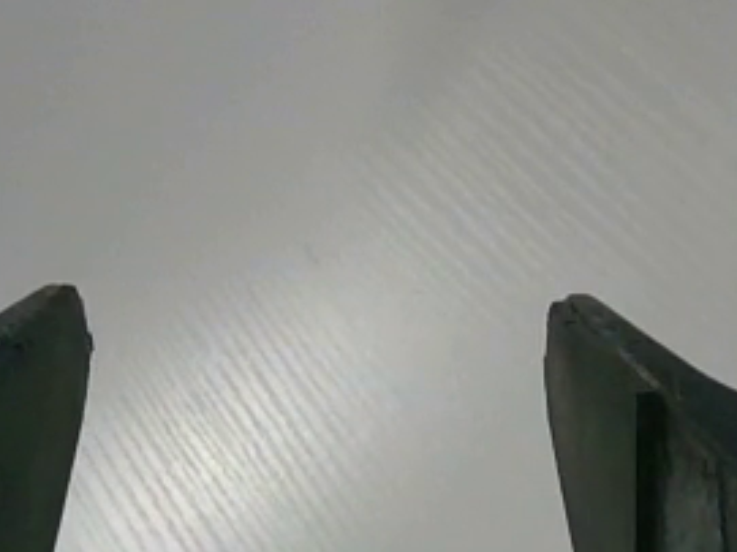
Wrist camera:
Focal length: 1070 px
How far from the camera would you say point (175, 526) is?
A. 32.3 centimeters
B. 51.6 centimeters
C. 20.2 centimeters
A. 32.3 centimeters
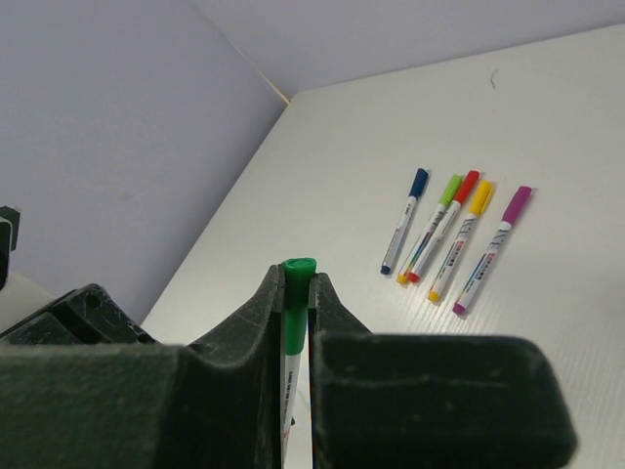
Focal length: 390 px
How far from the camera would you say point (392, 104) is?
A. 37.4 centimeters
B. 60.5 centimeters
B. 60.5 centimeters
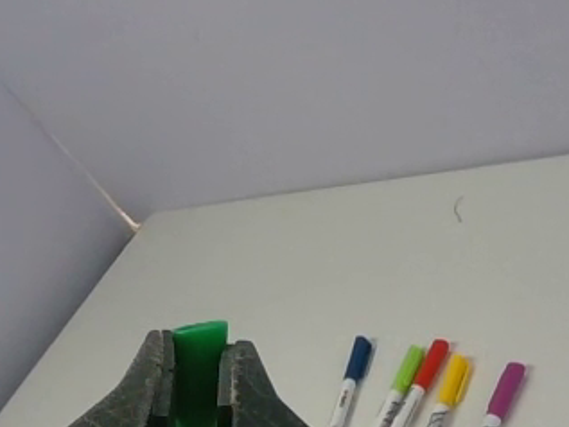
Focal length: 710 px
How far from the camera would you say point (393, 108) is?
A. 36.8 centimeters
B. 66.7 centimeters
B. 66.7 centimeters
